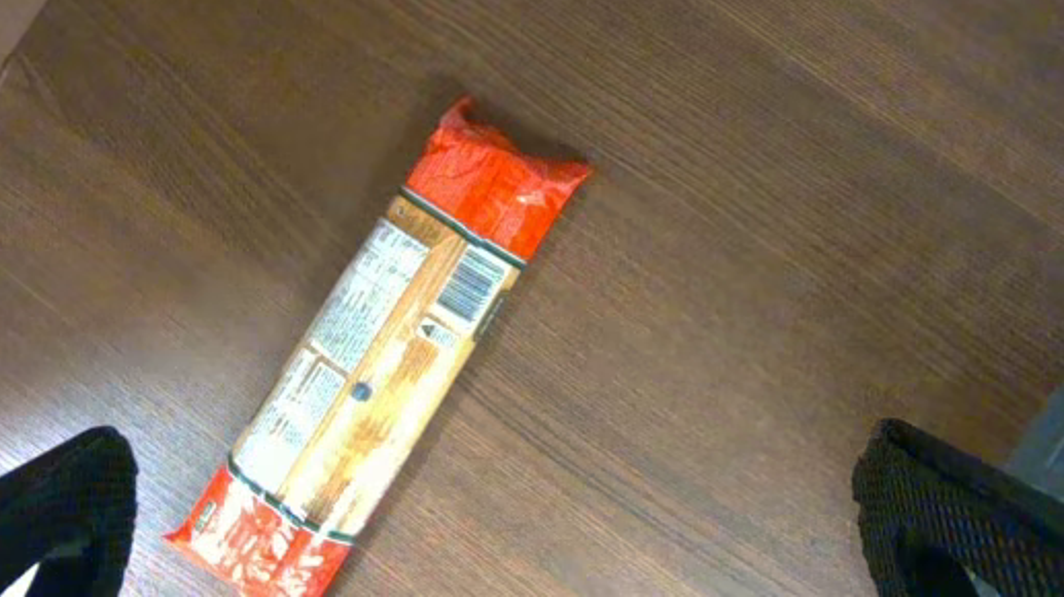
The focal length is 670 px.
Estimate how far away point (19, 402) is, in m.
0.407
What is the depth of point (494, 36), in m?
0.406
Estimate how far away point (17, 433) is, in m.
0.406
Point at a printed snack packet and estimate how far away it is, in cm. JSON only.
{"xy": [280, 513], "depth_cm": 35.8}
